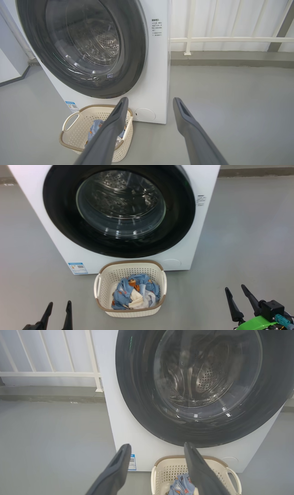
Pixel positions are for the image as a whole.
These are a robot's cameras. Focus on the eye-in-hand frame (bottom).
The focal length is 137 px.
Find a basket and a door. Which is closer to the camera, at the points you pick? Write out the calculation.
Basket: at (163, 470), depth ≈ 55.3 cm
Door: at (139, 418), depth ≈ 41.0 cm
Compare the depths: 41.0 < 55.3
Answer: door
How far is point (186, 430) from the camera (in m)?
0.43
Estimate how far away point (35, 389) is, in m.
1.13
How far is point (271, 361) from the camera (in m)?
0.33
